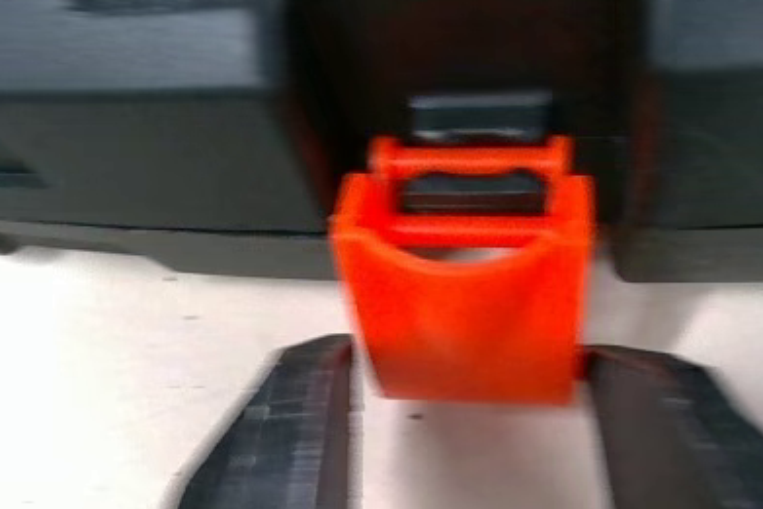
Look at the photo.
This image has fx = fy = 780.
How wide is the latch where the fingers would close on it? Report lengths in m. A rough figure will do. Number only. 0.03
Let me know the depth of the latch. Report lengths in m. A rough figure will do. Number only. 0.09
